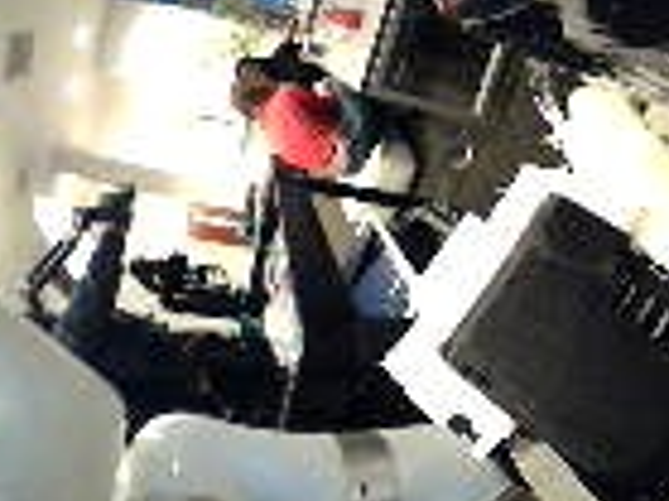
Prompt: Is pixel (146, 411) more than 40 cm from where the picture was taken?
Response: yes

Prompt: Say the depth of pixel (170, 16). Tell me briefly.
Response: In this image, the depth of pixel (170, 16) is roughly 480 cm.

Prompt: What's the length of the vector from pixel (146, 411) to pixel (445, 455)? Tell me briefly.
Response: The segment joining pixel (146, 411) and pixel (445, 455) has a length of 69 cm.

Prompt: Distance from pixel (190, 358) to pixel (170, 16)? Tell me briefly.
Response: From pixel (170, 16) to pixel (190, 358) it is 601 cm.

